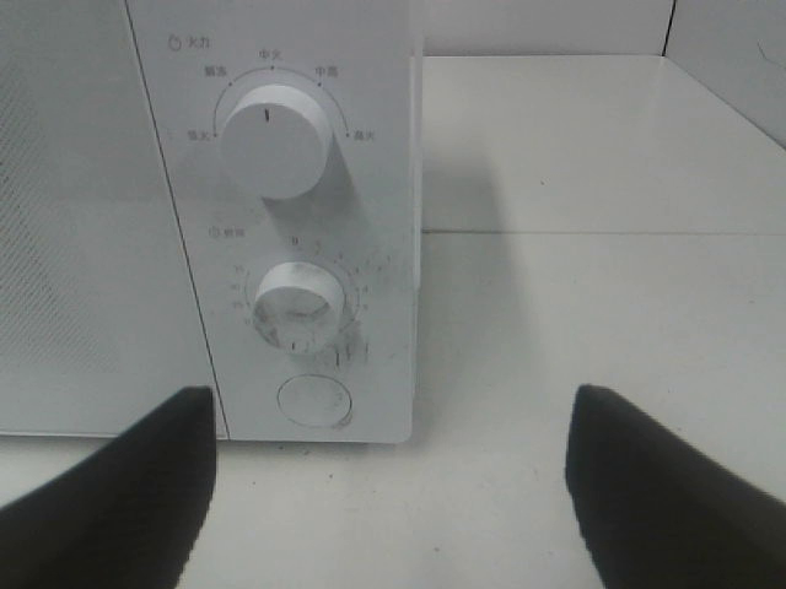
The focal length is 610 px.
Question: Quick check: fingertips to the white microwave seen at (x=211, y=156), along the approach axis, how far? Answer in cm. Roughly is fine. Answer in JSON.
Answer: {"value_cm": 13}

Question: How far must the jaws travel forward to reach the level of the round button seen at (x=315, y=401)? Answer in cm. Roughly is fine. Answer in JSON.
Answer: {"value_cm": 16}

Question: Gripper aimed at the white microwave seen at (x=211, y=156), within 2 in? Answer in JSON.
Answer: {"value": false}

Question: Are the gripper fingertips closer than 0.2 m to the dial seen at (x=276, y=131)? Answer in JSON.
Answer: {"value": true}

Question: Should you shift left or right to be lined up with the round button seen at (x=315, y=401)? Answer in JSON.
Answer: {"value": "left"}

